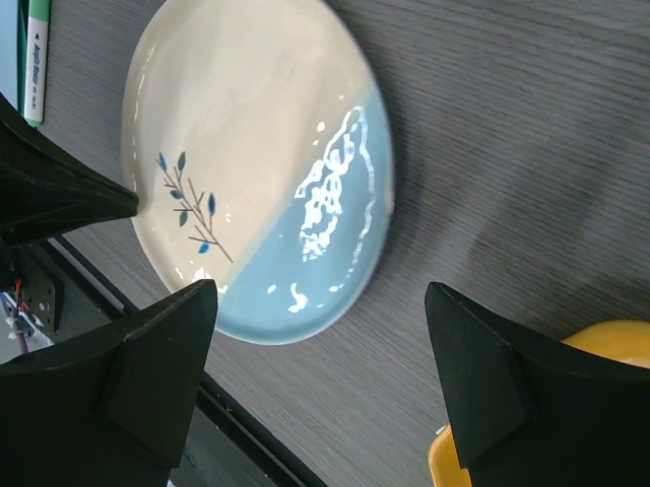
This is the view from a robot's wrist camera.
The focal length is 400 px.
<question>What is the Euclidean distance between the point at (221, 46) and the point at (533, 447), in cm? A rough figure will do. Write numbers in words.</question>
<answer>Twenty-three centimetres</answer>
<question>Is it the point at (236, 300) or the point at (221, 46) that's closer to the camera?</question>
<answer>The point at (221, 46)</answer>
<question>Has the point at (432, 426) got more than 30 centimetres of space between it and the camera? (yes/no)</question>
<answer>No</answer>
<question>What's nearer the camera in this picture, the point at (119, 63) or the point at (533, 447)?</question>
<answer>The point at (533, 447)</answer>
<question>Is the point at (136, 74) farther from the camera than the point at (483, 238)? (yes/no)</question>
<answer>Yes</answer>
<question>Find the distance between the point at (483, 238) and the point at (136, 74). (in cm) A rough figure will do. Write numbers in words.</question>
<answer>Twenty-four centimetres</answer>
